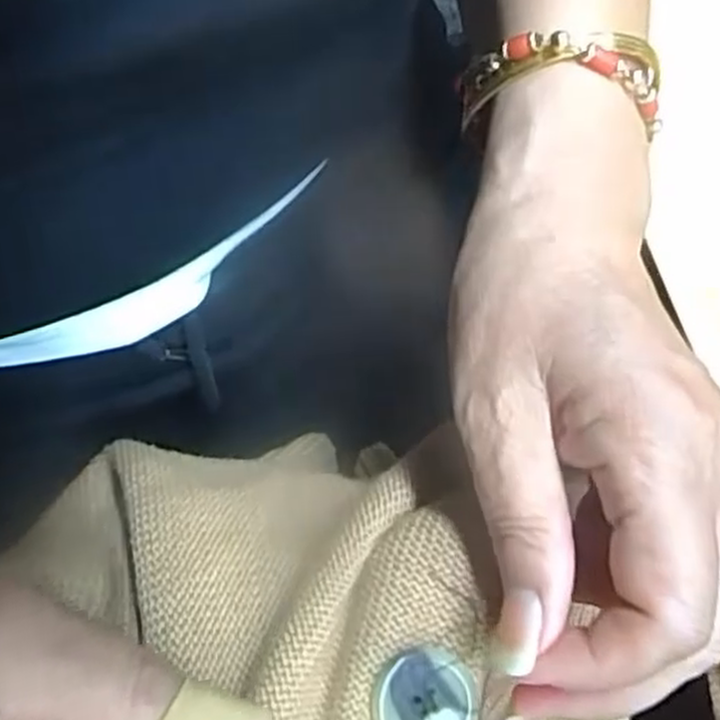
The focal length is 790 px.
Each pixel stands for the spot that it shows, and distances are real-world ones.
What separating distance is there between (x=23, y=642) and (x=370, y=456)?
19.4cm

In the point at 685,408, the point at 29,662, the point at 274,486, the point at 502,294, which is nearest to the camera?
the point at 29,662

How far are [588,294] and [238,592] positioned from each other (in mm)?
119

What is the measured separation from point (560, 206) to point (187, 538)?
0.440 ft

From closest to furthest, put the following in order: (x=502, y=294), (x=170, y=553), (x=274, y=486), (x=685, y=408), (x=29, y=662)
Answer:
(x=29, y=662) < (x=685, y=408) < (x=502, y=294) < (x=170, y=553) < (x=274, y=486)

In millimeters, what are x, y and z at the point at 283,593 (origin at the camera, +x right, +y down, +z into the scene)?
(-21, 64, 214)

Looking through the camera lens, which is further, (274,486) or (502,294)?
(274,486)

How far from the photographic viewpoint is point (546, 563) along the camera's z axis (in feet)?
0.59

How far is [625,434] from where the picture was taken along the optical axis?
0.17 m

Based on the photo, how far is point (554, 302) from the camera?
18.7 cm

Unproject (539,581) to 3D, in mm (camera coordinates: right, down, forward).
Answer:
(41, 51, 181)

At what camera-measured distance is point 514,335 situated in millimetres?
187

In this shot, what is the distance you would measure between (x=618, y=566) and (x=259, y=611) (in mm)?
94

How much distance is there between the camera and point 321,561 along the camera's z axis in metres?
0.21

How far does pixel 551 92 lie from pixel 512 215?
0.129ft

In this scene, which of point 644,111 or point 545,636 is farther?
point 644,111

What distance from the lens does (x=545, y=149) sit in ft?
0.70

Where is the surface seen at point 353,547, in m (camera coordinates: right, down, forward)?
(-0.002, 0.050, 0.210)

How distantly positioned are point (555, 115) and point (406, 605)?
0.14m

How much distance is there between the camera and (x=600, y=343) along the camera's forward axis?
177 mm

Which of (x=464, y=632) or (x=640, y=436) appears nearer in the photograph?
(x=640, y=436)

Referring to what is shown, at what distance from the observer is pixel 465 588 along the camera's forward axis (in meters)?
0.20

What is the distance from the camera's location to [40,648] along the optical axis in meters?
0.15
